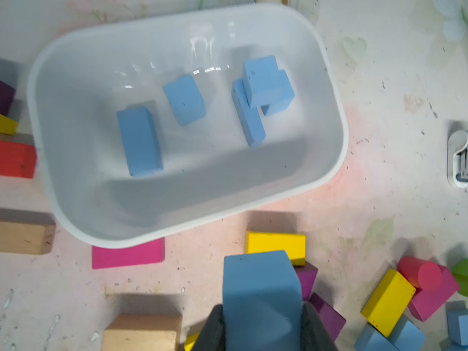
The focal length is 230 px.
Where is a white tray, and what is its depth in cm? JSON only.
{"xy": [106, 68], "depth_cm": 21.3}
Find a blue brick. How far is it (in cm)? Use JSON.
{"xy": [262, 290], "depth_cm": 8.2}
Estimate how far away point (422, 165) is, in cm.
29.4
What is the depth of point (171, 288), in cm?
22.8
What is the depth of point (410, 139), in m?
0.29
